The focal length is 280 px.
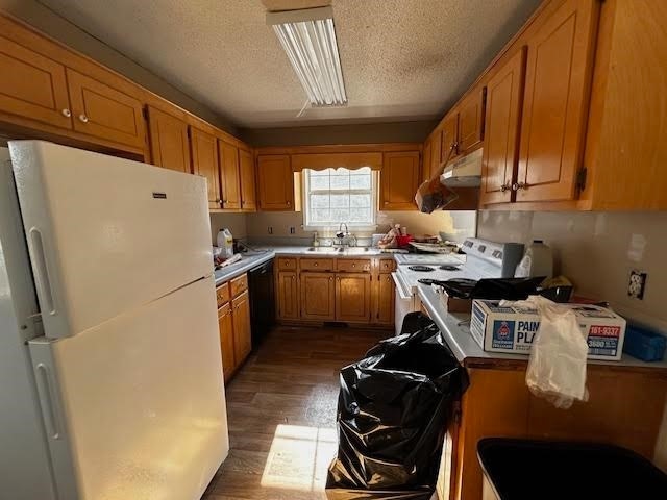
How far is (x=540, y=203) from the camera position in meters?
1.13

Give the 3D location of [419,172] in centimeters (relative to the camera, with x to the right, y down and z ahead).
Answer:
(101, -91, 329)

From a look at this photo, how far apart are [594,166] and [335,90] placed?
6.61 feet

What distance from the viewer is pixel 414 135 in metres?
3.40

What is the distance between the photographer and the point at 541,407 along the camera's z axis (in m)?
0.94

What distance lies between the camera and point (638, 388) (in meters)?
0.90

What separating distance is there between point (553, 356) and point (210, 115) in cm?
334

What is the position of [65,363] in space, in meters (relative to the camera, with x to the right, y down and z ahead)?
(-0.71, 0.30, 0.74)

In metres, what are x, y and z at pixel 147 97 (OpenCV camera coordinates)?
(-1.15, -0.94, 1.73)

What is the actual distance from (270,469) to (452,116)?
2.70 m

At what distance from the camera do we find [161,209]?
41.8 inches

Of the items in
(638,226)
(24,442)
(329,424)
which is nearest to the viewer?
(24,442)

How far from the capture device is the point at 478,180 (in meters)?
1.97

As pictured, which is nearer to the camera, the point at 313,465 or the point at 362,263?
the point at 313,465

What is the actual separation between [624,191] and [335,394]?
202cm

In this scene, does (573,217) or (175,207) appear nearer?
(175,207)

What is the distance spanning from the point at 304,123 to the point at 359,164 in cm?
85

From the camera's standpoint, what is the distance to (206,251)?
139 cm

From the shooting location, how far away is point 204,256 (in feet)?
4.49

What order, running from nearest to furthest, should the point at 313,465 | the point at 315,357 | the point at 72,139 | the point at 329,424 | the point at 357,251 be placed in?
1. the point at 72,139
2. the point at 313,465
3. the point at 329,424
4. the point at 315,357
5. the point at 357,251

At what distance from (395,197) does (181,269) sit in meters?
2.69

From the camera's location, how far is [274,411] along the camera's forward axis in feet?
6.52
